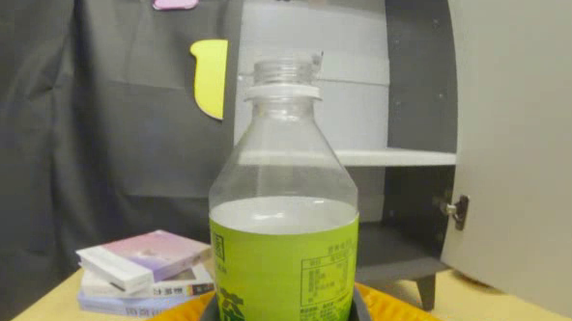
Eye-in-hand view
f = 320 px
1. Estimate the distance that separates pixel <542, 137> and pixel <311, 146>. Give it in cm. Just the number.
34.6
2. Which is nearer to the camera, would you say: pixel <542, 137> or pixel <23, 190>?
pixel <542, 137>
3. Less than 140cm between the lens and pixel <189, 168>? Return a boolean.
true
4. Can you tell if pixel <67, 305> is closer to the camera than pixel <399, 193>? Return a boolean.
true
5. Pixel <311, 146>: less than 8cm from camera? Return a boolean.
false
6. Quick check: how far is pixel <23, 190> from pixel <189, 168> (cm)? Just the number.
58.7
7. What's the distance from my viewpoint to pixel <378, 267> (cm)? Just the number.
45.7
